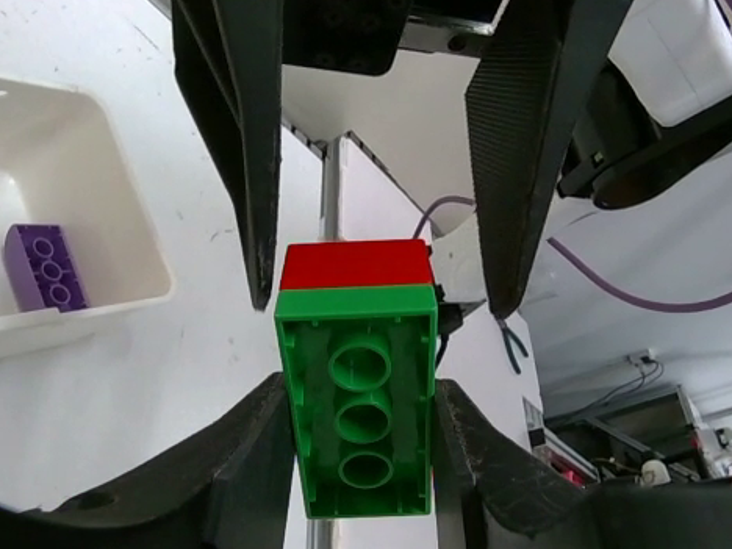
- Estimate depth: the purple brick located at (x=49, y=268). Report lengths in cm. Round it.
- 40 cm
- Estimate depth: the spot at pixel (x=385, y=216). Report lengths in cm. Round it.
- 89 cm
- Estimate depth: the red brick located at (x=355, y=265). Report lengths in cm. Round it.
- 13 cm
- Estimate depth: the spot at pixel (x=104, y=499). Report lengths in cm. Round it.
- 7 cm
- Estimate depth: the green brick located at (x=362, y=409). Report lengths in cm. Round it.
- 14 cm
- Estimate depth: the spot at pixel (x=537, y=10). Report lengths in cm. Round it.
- 14 cm
